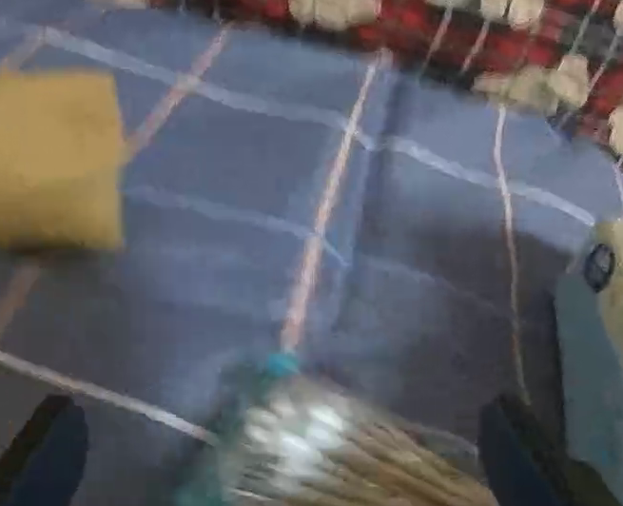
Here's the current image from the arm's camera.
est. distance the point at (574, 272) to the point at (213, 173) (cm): 15.7
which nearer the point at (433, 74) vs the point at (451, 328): point at (451, 328)
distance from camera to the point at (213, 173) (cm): 24.4
